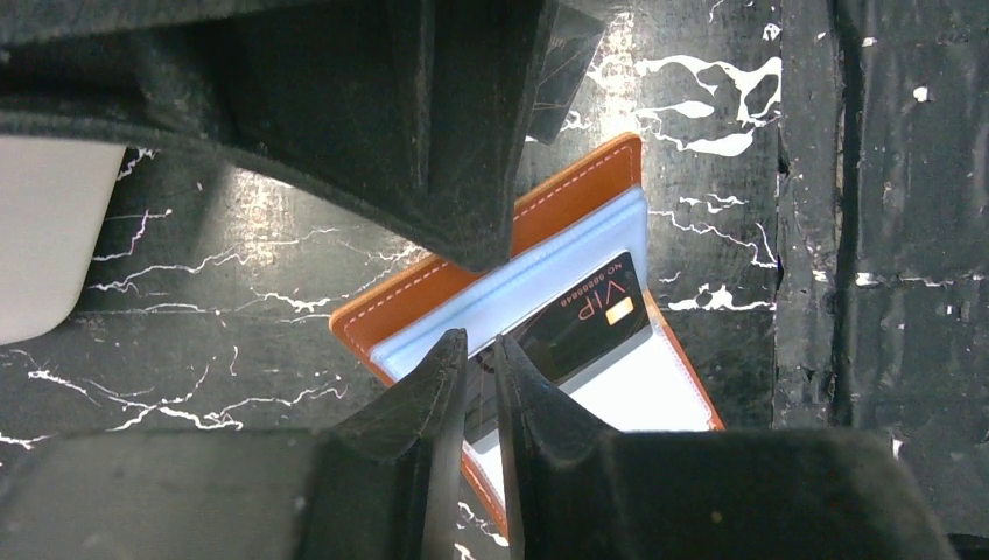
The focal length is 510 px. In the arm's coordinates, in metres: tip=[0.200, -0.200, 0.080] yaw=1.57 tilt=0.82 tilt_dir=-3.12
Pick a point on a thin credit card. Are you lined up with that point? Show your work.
Thin credit card: at (595, 315)
Where the gripper would land if it went straight down: (478, 339)
Error right in the image ≈ 0.041 m
Error up in the image ≈ 0.005 m
Image right, in the arm's axes = (cos(yaw), sin(yaw)) = (cos(1.57), sin(1.57)) = (0.001, 1.000)
Image up, in the arm's axes = (-sin(yaw), cos(yaw)) = (-1.000, 0.001)
Move = error right × image right + error up × image up = 0.041 × (0.001, 1.000) + 0.005 × (-1.000, 0.001) = (-0.005, 0.041) m
Goal = tip + move = (0.200, -0.200) + (-0.005, 0.041) = (0.195, -0.159) m
Length of the move = √((-0.005)² + 0.041²) = 0.041 m
Lined up (within 0.02 m)? 0.041 ≥ 0.02, so no
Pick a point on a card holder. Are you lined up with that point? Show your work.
Card holder: at (572, 279)
Where the gripper would land if it went straight down: (478, 339)
Error right in the image ≈ 0.030 m
Error up in the image ≈ 0.019 m
Image right, in the arm's axes = (cos(yaw), sin(yaw)) = (cos(1.57), sin(1.57)) = (0.001, 1.000)
Image up, in the arm's axes = (-sin(yaw), cos(yaw)) = (-1.000, 0.001)
Move = error right × image right + error up × image up = 0.030 × (0.001, 1.000) + 0.019 × (-1.000, 0.001) = (-0.019, 0.030) m
Goal = tip + move = (0.200, -0.200) + (-0.019, 0.030) = (0.181, -0.170) m
Length of the move = √((-0.019)² + 0.030²) = 0.036 m
Lined up (within 0.02 m)? 0.036 ≥ 0.02, so no
